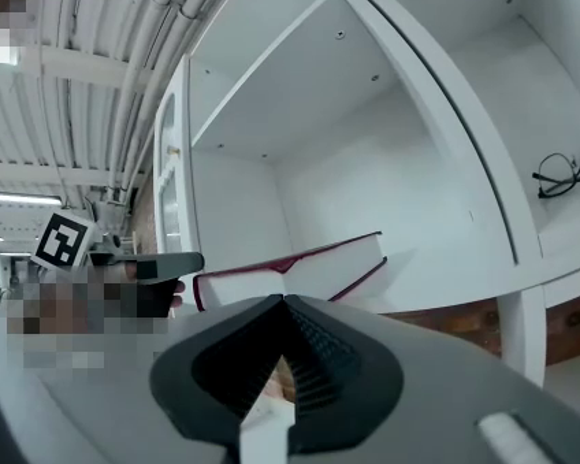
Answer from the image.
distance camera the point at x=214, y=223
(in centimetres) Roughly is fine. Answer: 40 centimetres
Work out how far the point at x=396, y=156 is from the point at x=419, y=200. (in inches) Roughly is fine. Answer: 4 inches
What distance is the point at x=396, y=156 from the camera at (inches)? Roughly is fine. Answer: 13 inches
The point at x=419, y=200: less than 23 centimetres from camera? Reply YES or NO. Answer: NO
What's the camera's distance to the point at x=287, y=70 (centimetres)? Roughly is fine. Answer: 25 centimetres
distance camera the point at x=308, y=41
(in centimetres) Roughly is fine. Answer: 20 centimetres
